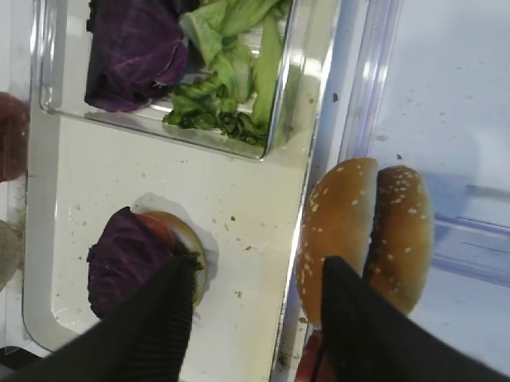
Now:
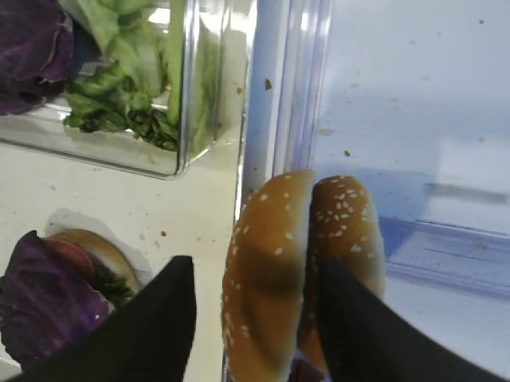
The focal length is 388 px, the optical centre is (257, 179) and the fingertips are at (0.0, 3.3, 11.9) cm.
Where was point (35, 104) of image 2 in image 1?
[141, 104]
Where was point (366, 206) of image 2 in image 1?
[420, 183]
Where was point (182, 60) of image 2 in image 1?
[278, 70]
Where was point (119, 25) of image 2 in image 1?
[222, 44]
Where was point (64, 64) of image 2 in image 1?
[176, 72]
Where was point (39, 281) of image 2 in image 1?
[131, 246]
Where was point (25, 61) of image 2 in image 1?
[144, 68]
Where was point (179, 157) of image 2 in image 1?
[267, 144]
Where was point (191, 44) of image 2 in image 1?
[286, 58]
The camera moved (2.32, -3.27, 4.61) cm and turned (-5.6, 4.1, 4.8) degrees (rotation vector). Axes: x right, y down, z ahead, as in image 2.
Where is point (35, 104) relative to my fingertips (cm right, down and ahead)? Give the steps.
Match in image 1: (141, 104)
Lens distortion: small
Corrected for the turn = (141, 104) rotated by (5.6, -4.1, -4.8) degrees = (99, 73)
Parallax in x = 99 − 35 = 64 px
Pixels from centre = 99 − 257 = -158 px
Depth = (focal length × move right − pixels from centre × move ahead) / parallax = (388 × 2.32 − (-158) × 4.61) / 64 = (900.16 − (-728.38)) / 64 = 1628.54 / 64 = 25.4 cm
Right of the camera ≈ -14.3 cm
Down from the camera ≈ -4.8 cm
From the fingertips = (right, down, depth) − fingertips = (-14.3, -4.8, 25.4) − (0.0, 3.3, 11.9) = (-14.3, -8.1, 13.5) cm
Would closing now pinch that exact spot? no
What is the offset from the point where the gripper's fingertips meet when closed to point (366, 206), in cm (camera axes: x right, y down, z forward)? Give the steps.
Match in image 1: (420, 183)
Lens distortion: small
Corrected for the turn = (420, 183) rotated by (5.6, -4.1, -4.8) degrees = (387, 133)
Parallax in y = 133 − 206 = -73 px
Pixels from centre = 133 − 179 = -46 px
Depth = (focal length × move down − pixels from centre × move ahead) / parallax = (388 × (-3.27) − (-46) × 4.61) / (-73) = (-1268.76 − (-212.06)) / (-73) = -1056.7 / (-73) = 14.5 cm
Right of the camera = (x − centre x) × depth / focal length = (366 − 257) × 14.5 / 388 = 4.1 cm
Down from the camera = (y − centre y) × depth / focal length = (206 − 179) × 14.5 / 388 = 1.0 cm
From the fingertips = (right, down, depth) − fingertips = (4.1, 1.0, 14.5) − (0.0, 3.3, 11.9) = (4.1, -2.3, 2.6) cm
Would closing now pinch that exact spot? no
